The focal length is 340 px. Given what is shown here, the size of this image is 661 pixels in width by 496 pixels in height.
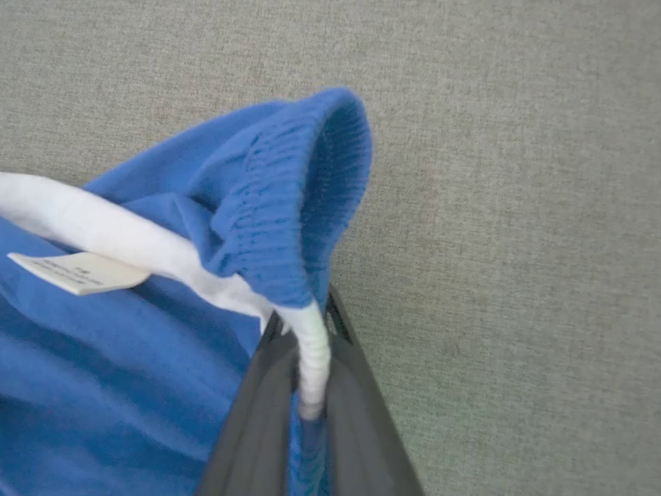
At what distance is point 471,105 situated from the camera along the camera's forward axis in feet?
0.491

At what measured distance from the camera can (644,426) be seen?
131mm

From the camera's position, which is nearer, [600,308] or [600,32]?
[600,308]

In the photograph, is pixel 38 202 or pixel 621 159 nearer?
pixel 38 202

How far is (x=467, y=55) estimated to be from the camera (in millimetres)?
154

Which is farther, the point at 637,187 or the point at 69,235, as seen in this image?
the point at 637,187

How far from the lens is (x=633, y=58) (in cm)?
15.6

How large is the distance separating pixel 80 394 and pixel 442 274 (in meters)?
0.145

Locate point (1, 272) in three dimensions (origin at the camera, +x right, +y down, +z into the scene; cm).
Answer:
(-12.8, 1.0, 12.1)

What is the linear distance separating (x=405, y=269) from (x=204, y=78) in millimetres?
124

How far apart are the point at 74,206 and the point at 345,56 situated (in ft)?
0.427

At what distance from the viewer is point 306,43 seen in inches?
6.09

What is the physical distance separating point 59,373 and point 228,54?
15.1 cm

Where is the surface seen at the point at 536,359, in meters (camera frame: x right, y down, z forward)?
(0.079, 0.043, 0.134)

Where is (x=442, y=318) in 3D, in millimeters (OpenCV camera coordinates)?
(43, 28, 136)

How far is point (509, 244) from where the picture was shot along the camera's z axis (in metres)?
0.140

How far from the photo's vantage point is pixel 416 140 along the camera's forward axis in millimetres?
146

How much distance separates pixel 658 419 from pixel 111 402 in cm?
20.5

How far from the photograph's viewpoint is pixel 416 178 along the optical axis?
0.471 ft

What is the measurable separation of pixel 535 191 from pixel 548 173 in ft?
0.033

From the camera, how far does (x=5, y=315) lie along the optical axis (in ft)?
0.407
